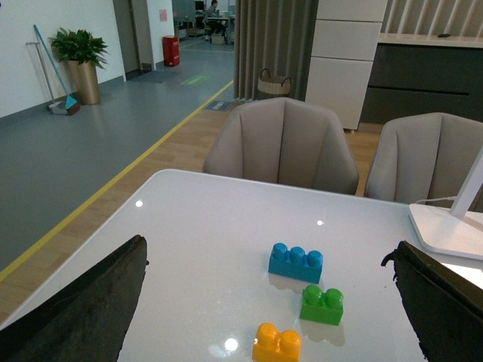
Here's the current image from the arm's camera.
At full length, the blue brick located at (x=296, y=264) measures close to 0.09 m.
The camera is separated from the blue brick located at (x=296, y=264) by 0.54 m.
